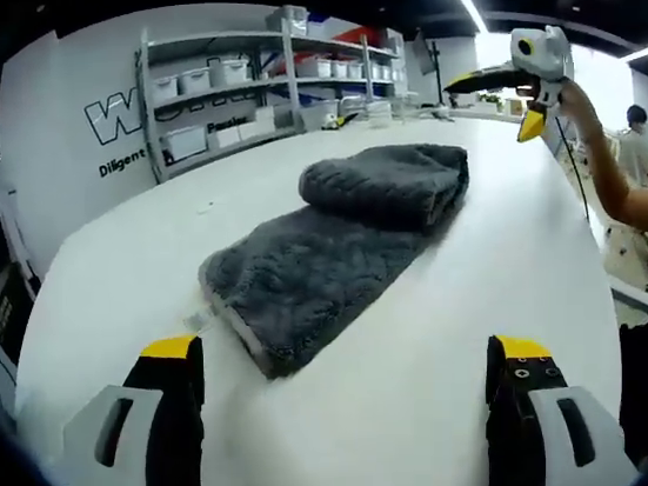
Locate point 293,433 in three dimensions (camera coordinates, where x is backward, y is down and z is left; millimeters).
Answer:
(-104, 101, 18)

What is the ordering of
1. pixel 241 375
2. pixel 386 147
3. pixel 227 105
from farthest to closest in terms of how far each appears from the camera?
pixel 227 105 → pixel 386 147 → pixel 241 375

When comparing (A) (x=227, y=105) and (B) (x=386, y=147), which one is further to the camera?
(A) (x=227, y=105)

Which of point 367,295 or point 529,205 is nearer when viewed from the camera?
point 367,295

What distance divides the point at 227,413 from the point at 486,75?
0.46 m

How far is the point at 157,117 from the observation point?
1.87 m

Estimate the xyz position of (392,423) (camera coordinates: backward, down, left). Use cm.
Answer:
(-10.1, 9.4, -3.3)

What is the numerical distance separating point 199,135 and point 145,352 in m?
2.46

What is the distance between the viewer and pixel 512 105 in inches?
96.22

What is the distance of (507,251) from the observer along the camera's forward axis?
0.20 m

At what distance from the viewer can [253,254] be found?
229mm

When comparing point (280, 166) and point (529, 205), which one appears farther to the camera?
point (280, 166)

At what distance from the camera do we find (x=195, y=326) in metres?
0.18

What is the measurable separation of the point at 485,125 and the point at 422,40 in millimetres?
1104

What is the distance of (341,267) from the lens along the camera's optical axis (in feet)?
0.68

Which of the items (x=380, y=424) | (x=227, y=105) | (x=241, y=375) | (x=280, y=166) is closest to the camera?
(x=380, y=424)

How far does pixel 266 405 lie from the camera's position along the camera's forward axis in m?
0.12

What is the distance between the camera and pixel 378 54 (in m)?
3.49

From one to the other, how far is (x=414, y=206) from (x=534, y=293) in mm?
139

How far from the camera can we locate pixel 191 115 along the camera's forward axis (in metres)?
2.16

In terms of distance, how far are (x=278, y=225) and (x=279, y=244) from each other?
0.163 feet

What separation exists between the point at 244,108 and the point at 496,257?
3.12 meters

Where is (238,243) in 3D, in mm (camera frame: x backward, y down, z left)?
(-270, 1, 97)
